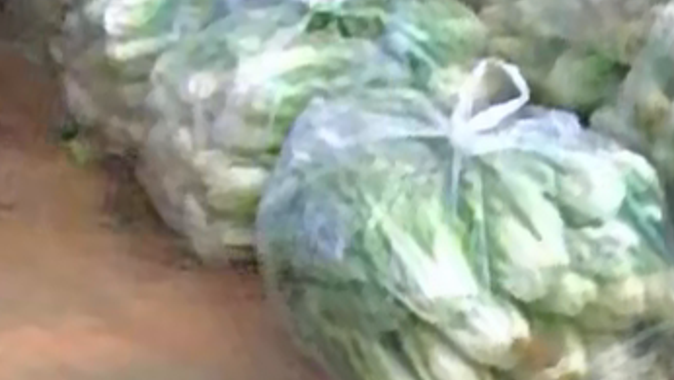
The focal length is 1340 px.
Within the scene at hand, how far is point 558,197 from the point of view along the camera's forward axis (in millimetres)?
1200

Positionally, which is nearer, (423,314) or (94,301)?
(423,314)

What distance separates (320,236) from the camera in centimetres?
118.4

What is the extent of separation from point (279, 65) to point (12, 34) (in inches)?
19.46

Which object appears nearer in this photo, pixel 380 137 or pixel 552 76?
pixel 380 137

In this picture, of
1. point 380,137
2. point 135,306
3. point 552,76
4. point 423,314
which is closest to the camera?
point 423,314

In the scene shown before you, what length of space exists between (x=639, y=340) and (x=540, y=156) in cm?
18.7

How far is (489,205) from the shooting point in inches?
47.44

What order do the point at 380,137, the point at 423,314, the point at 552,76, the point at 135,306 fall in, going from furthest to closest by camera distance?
the point at 552,76
the point at 135,306
the point at 380,137
the point at 423,314

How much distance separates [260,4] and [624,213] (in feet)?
1.790

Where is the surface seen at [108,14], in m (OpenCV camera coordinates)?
(-0.289, -0.221, 1.718)

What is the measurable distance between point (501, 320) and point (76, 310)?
0.554 meters

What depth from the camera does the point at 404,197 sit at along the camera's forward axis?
3.911ft

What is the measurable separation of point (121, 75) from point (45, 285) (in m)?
0.354

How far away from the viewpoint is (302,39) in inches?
63.26

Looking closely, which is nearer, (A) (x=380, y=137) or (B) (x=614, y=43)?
(A) (x=380, y=137)

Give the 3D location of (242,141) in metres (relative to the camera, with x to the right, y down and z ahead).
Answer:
(-0.104, -0.054, 1.489)

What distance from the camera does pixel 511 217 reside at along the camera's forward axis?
119.9 centimetres

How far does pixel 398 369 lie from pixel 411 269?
3.52 inches

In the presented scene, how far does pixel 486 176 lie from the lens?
1.188m

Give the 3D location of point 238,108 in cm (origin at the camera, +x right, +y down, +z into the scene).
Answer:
(-10.5, -8.7, 144.4)

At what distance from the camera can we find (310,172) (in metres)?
1.229

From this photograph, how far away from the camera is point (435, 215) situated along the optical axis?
1190mm
